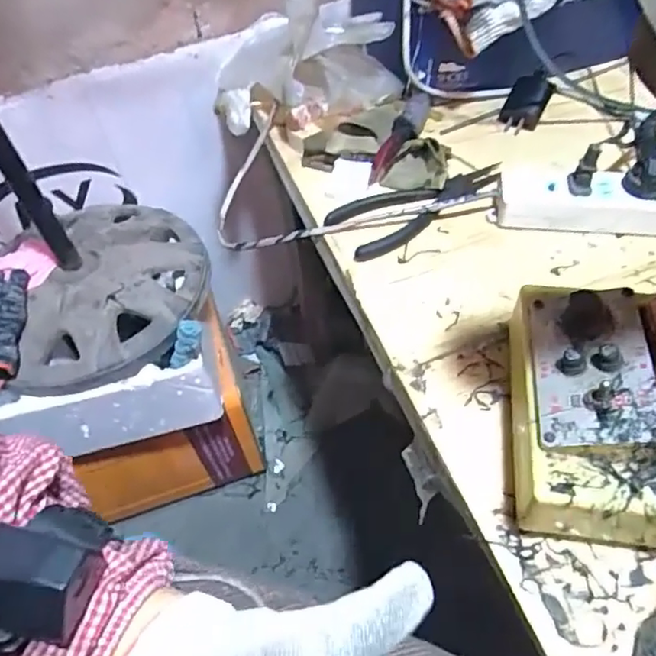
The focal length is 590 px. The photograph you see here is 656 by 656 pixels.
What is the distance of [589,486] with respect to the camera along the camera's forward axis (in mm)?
324

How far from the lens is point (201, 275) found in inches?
27.80

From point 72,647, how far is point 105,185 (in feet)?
2.29

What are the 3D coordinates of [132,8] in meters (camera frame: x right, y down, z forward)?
(-0.224, -0.367, 0.680)

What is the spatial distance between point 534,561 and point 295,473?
2.036ft

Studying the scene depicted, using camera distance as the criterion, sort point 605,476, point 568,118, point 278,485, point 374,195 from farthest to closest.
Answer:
point 278,485
point 568,118
point 374,195
point 605,476

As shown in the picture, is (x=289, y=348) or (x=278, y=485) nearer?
(x=278, y=485)

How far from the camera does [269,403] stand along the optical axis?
99.6cm

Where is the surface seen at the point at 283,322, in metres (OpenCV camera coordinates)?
(-0.084, -0.010, 1.122)

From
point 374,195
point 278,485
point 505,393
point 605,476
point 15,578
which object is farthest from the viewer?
point 278,485

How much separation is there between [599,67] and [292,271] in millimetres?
559

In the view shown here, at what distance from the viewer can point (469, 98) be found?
0.67 m

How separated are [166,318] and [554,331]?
1.428 ft

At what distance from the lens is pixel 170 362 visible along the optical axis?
66.1cm

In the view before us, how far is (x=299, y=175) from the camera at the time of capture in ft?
2.06

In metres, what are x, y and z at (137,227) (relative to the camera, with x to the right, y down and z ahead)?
(-0.244, -0.130, 0.761)

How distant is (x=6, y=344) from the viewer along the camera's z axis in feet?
2.04

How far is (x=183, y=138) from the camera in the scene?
82.5cm

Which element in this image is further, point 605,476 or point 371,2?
point 371,2

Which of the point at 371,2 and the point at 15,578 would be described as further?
the point at 371,2

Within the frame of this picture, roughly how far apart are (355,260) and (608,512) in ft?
0.95

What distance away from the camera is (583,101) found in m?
0.65
